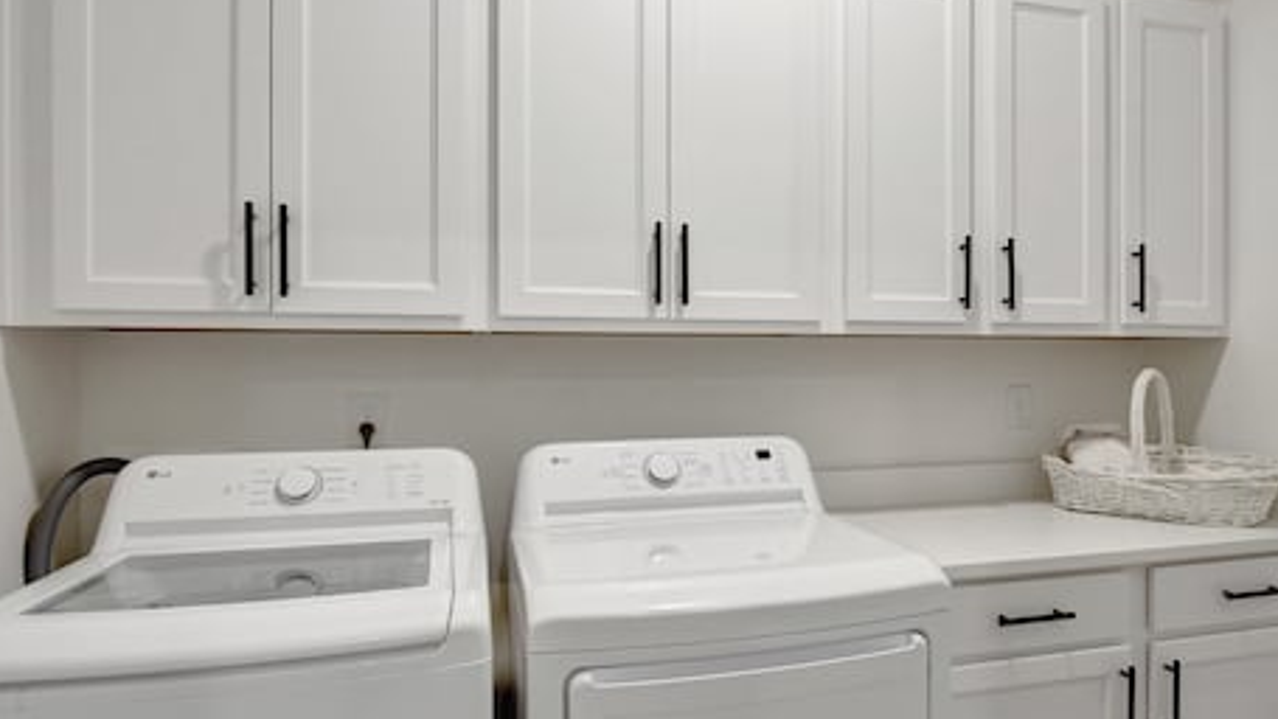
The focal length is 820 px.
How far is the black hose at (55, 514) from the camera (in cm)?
147.9
